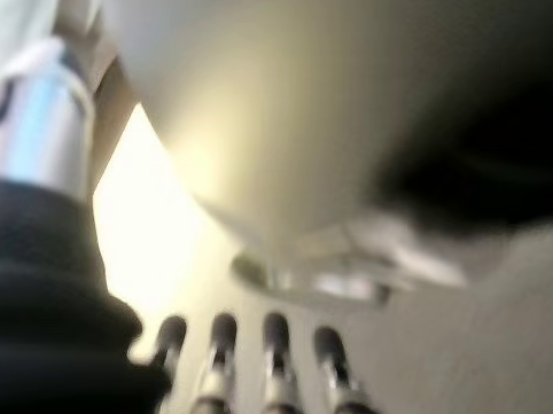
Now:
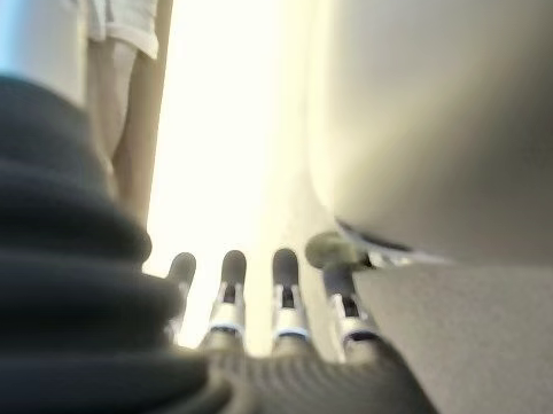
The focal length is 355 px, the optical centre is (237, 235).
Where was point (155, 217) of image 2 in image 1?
[127, 153]
